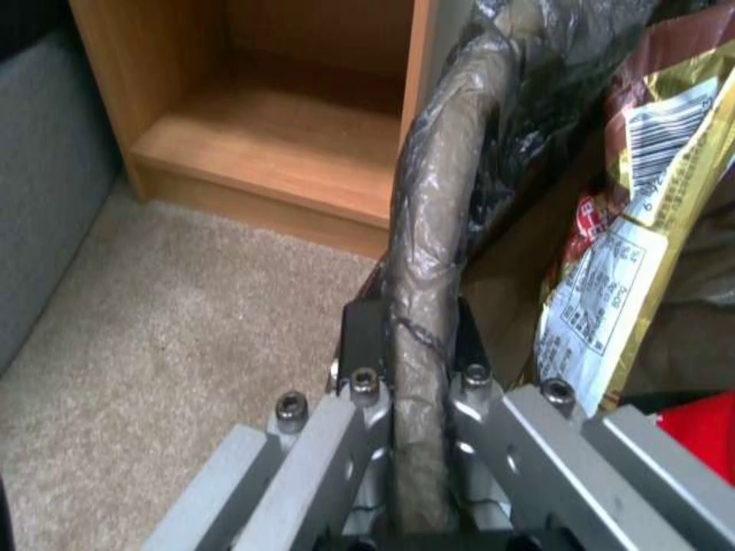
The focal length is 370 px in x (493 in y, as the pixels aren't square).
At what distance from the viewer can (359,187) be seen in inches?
20.46

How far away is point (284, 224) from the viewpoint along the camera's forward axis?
0.543 metres

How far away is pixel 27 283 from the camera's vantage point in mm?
421

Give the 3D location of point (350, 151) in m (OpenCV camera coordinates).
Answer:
(-0.027, -0.142, 0.562)

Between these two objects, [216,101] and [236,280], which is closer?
[236,280]

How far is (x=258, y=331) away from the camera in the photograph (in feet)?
1.495

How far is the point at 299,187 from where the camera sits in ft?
1.673

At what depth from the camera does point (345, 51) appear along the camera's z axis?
681 mm

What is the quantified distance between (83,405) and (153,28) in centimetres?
38.9

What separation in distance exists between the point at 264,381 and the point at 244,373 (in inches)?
0.99

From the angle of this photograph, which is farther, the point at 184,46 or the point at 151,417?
the point at 184,46

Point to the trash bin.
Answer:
(429, 252)

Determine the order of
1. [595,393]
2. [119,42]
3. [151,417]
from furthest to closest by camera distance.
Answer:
[119,42] > [151,417] > [595,393]

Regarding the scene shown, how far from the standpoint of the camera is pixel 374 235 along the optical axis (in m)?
0.519

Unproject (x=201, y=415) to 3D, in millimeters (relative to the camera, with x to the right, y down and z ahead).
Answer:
(-177, 110, 396)

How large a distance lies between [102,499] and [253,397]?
150 mm

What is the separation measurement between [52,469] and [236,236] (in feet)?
0.933

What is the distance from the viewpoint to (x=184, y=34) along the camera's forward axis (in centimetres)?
58.4
